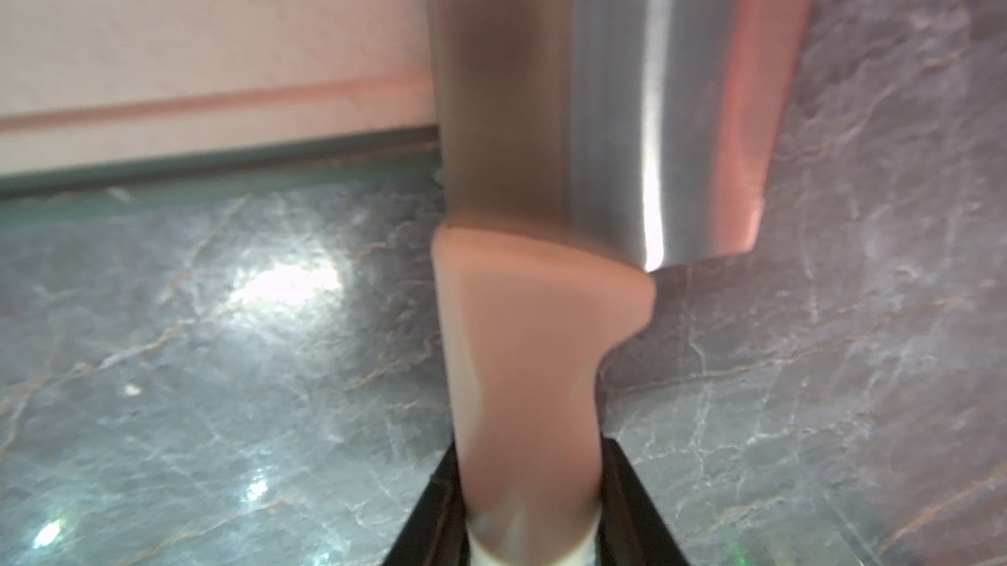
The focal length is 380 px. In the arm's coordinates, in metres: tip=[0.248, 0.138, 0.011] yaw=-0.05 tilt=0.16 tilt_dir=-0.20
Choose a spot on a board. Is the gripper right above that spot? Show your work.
Board: pixel (199, 33)
Going straight down, the gripper lands at: (531, 467)
Offset right in the picture ≈ -0.042 m
Offset up in the picture ≈ 0.090 m
Picture right, in the arm's axes = (cos(yaw), sin(yaw)) = (cos(-0.05), sin(-0.05)) = (0.999, -0.050)
Picture up, in the arm's axes = (-sin(yaw), cos(yaw)) = (0.050, 0.999)
Move = offset right · picture right + offset up · picture up = -0.042 · (0.999, -0.050) + 0.090 · (0.050, 0.999) = (-0.037, 0.092) m
Target = tip + move = (0.248, 0.138) + (-0.037, 0.092) = (0.211, 0.230) m
Length of the move = √((-0.037)² + 0.092²) = 0.099 m
Lined up (within 0.02 m)? 0.099 ≥ 0.02, so no
